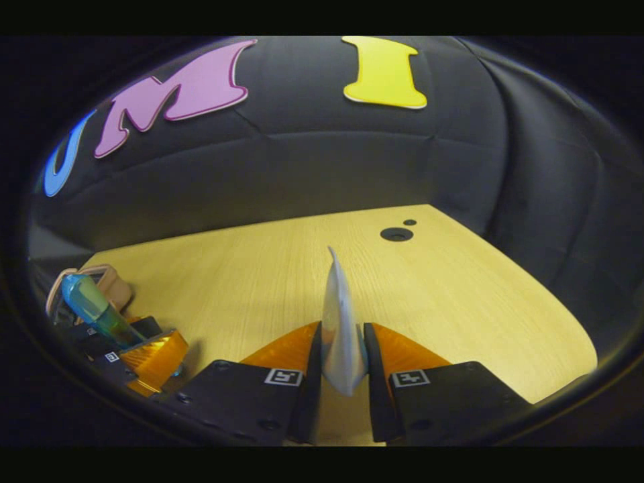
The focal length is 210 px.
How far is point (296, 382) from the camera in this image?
6.0cm

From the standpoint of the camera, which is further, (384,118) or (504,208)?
(504,208)

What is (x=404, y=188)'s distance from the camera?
41.1 cm

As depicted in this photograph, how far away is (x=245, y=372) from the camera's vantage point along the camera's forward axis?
2.49 inches

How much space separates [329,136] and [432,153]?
22.5 centimetres

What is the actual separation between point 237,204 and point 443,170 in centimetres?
46.3

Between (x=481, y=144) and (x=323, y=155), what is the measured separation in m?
0.421

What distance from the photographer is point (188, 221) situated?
1.275 feet

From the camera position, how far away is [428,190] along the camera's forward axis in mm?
419

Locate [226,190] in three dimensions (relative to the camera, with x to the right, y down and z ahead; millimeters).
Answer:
(-192, -117, 358)

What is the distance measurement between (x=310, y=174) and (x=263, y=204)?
0.119 m

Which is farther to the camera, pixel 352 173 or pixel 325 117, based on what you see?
pixel 352 173

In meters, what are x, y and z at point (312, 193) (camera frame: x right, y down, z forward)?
(-0.020, -0.110, 0.399)

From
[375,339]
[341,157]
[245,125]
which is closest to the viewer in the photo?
[375,339]

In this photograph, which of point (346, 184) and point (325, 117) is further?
point (346, 184)

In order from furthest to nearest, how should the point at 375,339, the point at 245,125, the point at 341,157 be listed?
the point at 341,157, the point at 245,125, the point at 375,339

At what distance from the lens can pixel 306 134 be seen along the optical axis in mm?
310

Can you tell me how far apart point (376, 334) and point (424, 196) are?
42.6cm

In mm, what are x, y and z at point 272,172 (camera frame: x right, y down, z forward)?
(-94, -147, 351)

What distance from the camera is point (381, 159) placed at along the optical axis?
358 mm

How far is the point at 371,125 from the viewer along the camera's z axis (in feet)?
1.009

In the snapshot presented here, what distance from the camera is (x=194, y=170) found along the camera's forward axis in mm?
306

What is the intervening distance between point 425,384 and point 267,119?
407 mm
